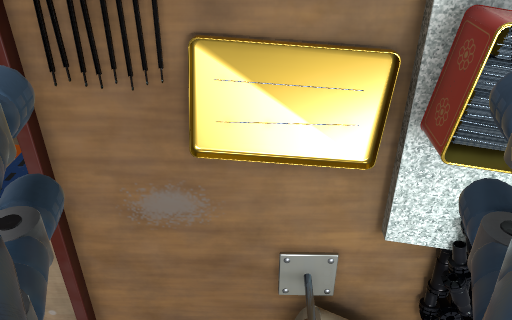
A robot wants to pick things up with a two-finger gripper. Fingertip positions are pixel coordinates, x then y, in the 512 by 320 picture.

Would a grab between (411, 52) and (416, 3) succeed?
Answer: No

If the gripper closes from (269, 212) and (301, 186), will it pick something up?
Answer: No

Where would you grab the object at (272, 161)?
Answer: [[280, 168], [283, 147]]

